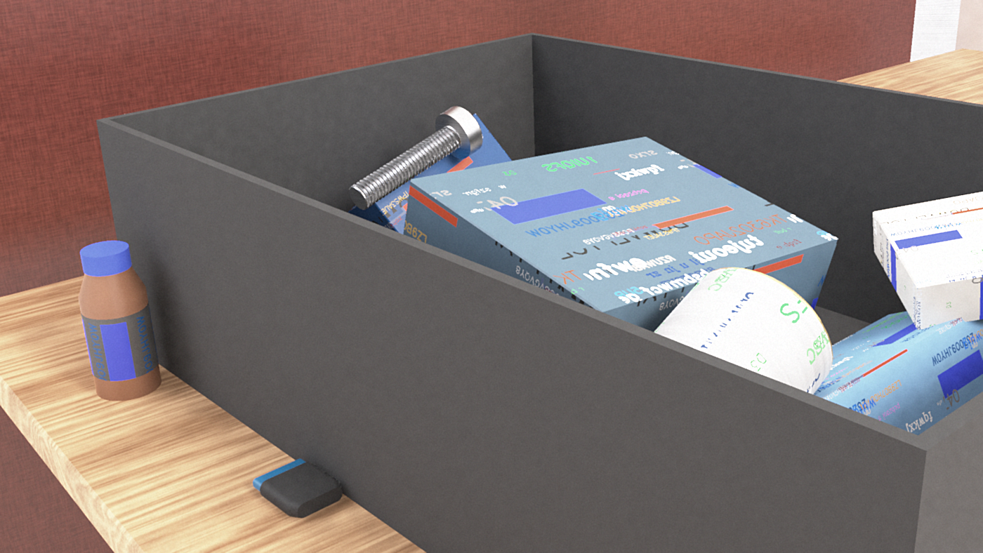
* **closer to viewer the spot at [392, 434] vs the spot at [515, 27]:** spot at [392, 434]
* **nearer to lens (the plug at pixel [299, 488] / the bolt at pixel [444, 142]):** plug
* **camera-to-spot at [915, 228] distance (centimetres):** 62
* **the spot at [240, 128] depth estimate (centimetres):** 82
